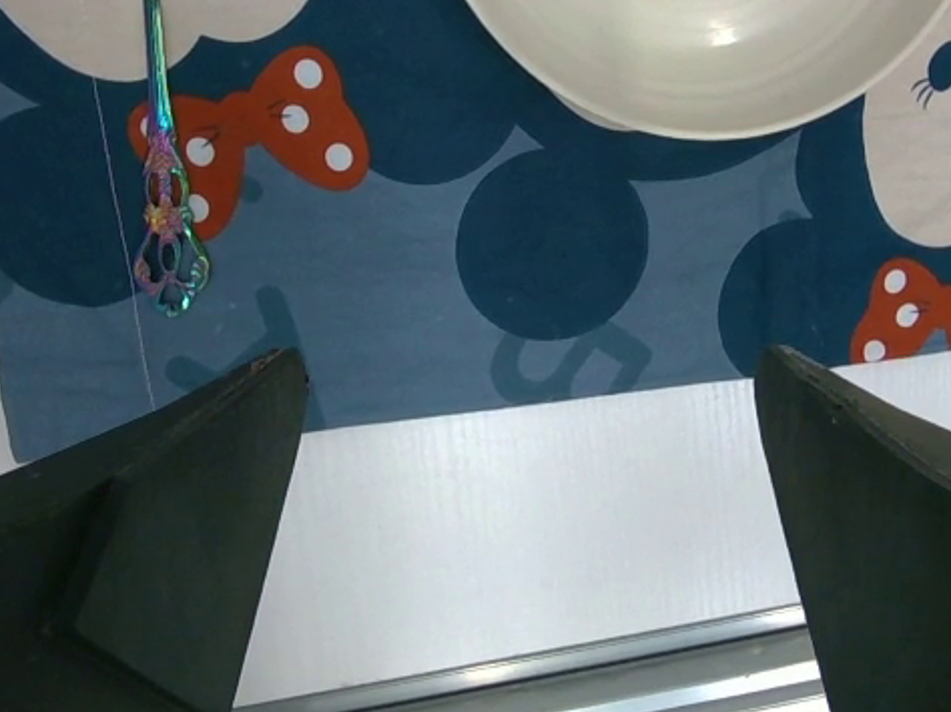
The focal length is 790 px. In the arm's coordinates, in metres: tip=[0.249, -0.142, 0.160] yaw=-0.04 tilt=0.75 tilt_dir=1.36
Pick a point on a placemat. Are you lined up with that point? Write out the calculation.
Placemat: at (464, 247)
Going straight down, the gripper lands at: (469, 269)
Error right in the image ~ -0.002 m
Error up in the image ~ 0.009 m
Image right, in the arm's axes = (cos(yaw), sin(yaw)) = (cos(-0.04), sin(-0.04)) = (0.999, -0.040)
Image up, in the arm's axes = (-sin(yaw), cos(yaw)) = (0.040, 0.999)
Move = error right * image right + error up * image up = -0.002 * (0.999, -0.040) + 0.009 * (0.040, 0.999) = (-0.002, 0.009) m
Goal = tip + move = (0.249, -0.142) + (-0.002, 0.009) = (0.247, -0.133) m
Length of the move = sqrt((-0.002)**2 + 0.009**2) = 0.009 m
Lined up (within 0.02 m)? 0.009 < 0.02, so yes
